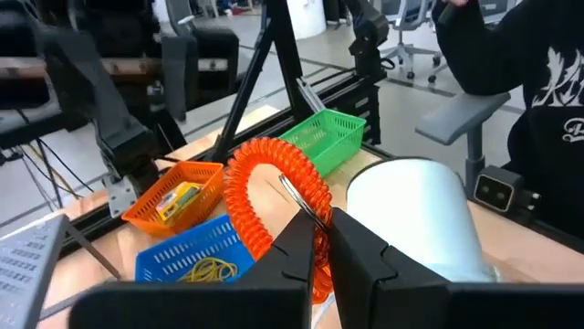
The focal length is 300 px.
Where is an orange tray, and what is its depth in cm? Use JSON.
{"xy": [203, 173], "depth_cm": 55.2}
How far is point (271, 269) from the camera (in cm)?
6.2
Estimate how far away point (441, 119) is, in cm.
58.3
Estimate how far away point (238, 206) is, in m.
0.112
